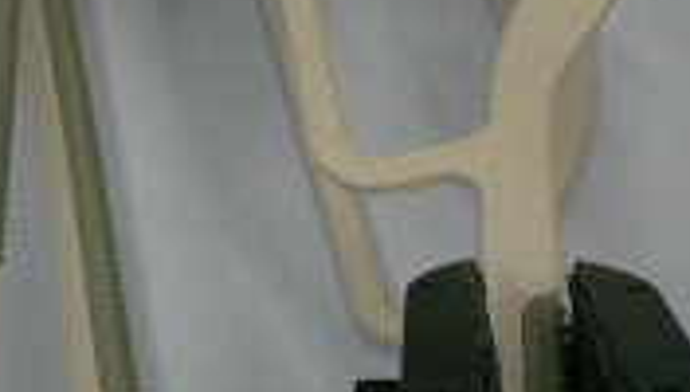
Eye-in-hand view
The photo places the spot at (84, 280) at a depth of 176 millimeters.
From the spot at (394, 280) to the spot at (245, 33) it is 72 millimeters.
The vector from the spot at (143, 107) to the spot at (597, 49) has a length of 104 millimeters.
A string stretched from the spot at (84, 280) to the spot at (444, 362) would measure 118 millimeters.
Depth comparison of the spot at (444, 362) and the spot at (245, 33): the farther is the spot at (245, 33).
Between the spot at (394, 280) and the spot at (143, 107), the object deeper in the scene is the spot at (143, 107).
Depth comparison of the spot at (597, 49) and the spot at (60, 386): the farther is the spot at (597, 49).
